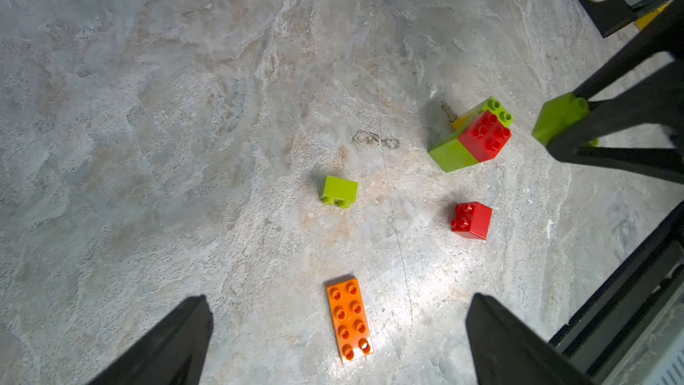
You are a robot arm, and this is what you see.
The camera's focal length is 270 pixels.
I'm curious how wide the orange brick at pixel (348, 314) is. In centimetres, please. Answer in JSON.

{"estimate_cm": 3.1}

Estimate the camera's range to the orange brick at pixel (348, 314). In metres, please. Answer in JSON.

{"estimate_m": 0.259}

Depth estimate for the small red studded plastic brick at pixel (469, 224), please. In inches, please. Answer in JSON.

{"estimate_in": 10.9}

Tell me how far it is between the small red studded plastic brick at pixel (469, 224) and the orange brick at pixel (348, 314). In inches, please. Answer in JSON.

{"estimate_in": 5.8}

